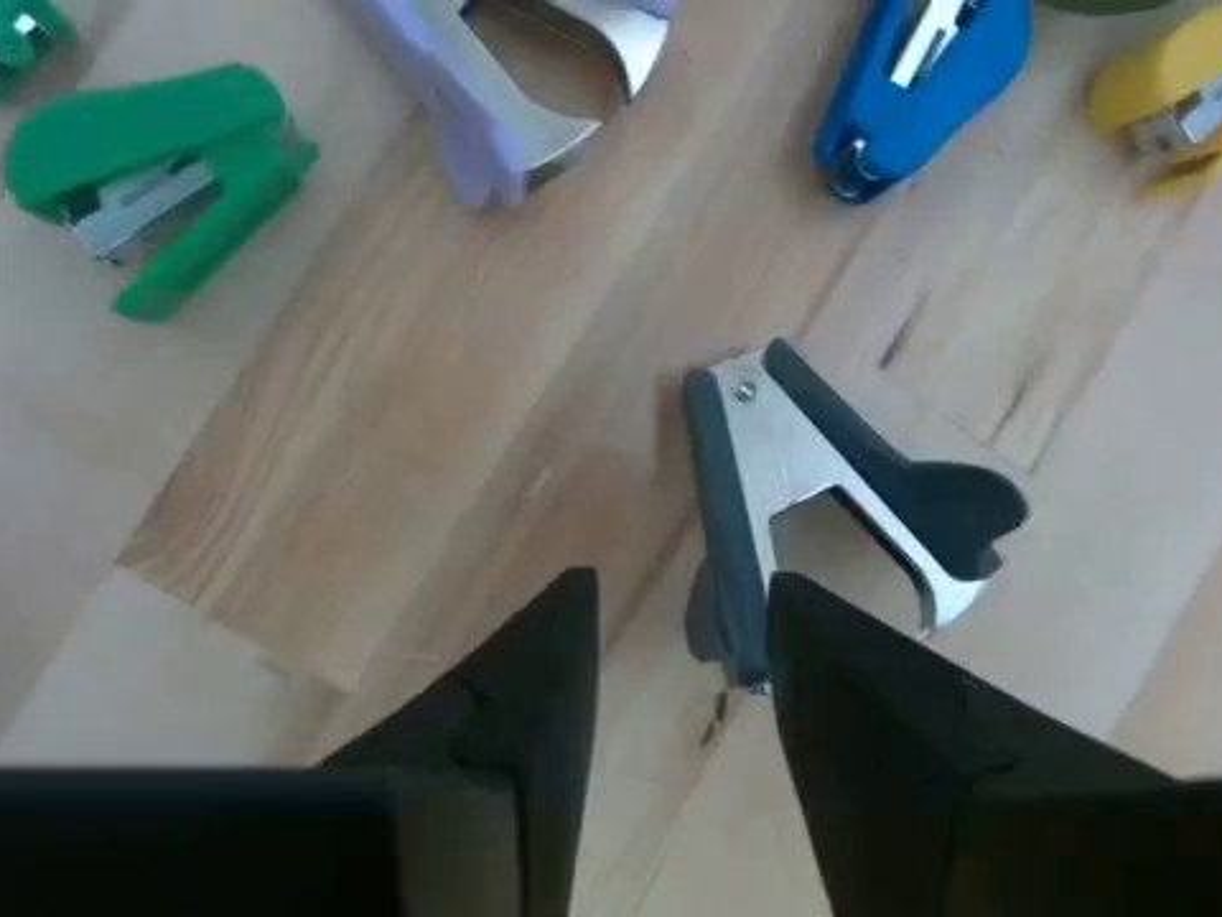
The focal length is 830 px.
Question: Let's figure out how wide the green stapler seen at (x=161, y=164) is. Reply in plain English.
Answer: The breadth of the green stapler seen at (x=161, y=164) is about 3.5cm.

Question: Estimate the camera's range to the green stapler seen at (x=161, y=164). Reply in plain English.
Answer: The z-distance from the camera to the green stapler seen at (x=161, y=164) is 11.8cm.

